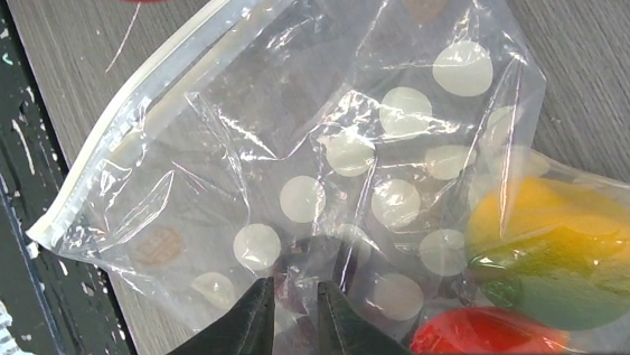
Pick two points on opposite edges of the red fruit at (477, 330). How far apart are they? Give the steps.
Actual size: about 6.0 cm
Endpoints: (417, 330), (557, 330)
Size in the image = 557 - 417 = 140 px
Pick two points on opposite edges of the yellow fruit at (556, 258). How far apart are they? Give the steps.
Actual size: about 6.1 cm
Endpoints: (533, 318), (584, 187)
Size in the image = sqrt((584 - 533)^2 + (318 - 187)^2) = 141 px
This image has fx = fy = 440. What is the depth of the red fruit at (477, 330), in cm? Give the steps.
Distance from the camera = focal length * actual size / size in the image = 440 * 6.0 / 140 = 18.9 cm
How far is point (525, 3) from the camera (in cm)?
24.0
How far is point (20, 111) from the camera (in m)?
0.352
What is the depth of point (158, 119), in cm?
22.2
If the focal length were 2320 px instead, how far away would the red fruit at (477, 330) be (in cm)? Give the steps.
Distance from the camera = focal length * actual size / size in the image = 2320 * 6.0 / 140 = 99.4 cm
